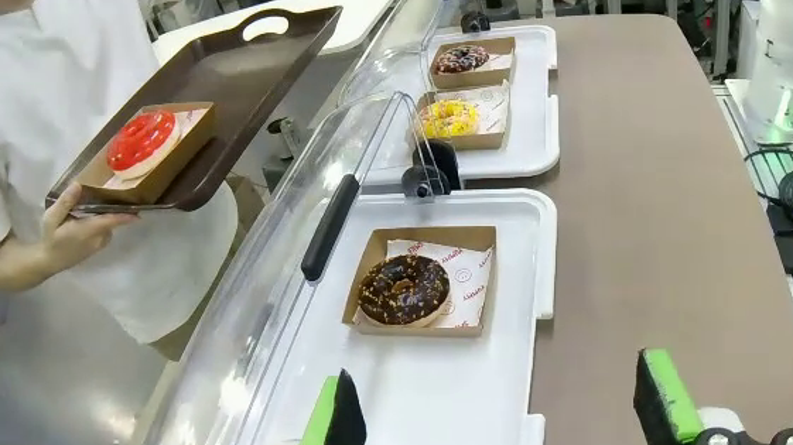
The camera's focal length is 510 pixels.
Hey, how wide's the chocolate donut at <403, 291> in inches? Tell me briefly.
About 3.6in.
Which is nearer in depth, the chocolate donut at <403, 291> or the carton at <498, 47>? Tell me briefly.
The chocolate donut is in front.
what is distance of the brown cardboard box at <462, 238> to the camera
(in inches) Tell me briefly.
It's roughly 22.0in from the lens.
